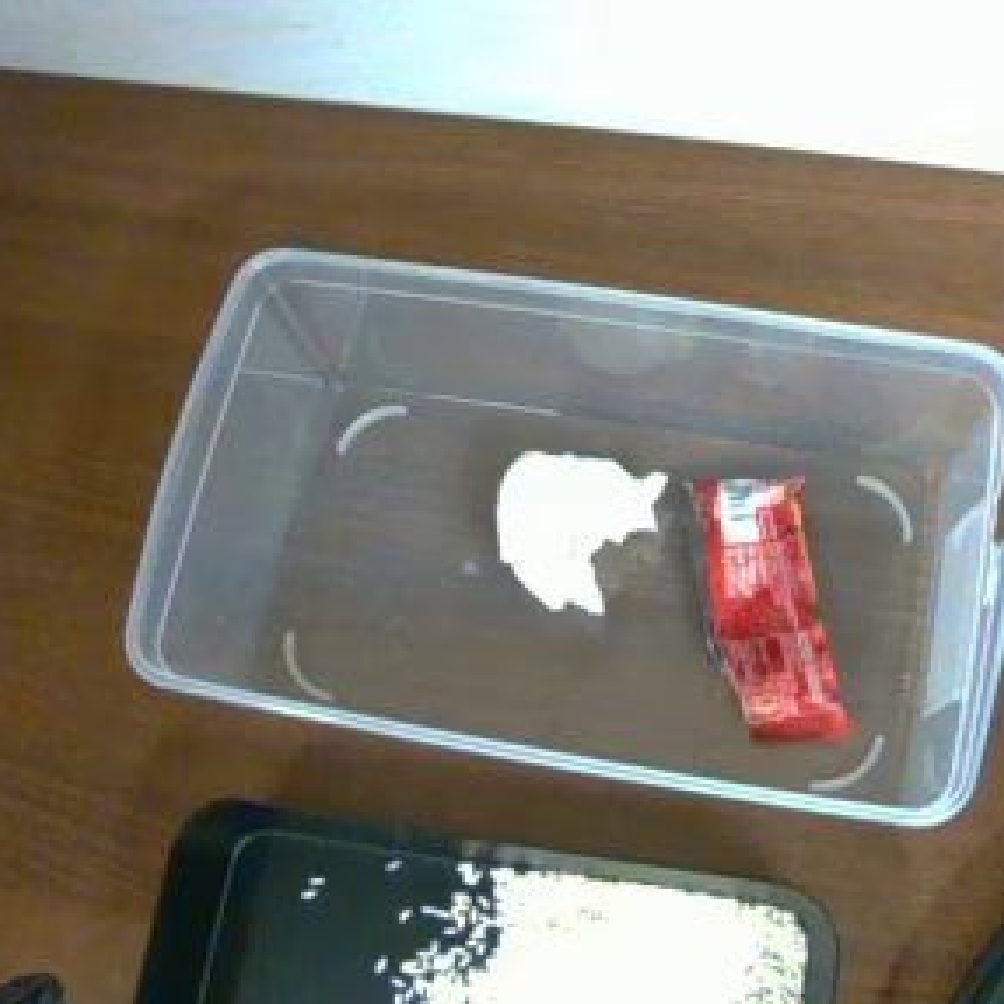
Centring the red wrapper horizontally in the frame: does it need to travel right or left?
a) right b) left
Answer:
b
Can you tell me if the red wrapper is too wide for a gripper that opens to 3 centimeters?
a) Yes b) No
Answer:
a
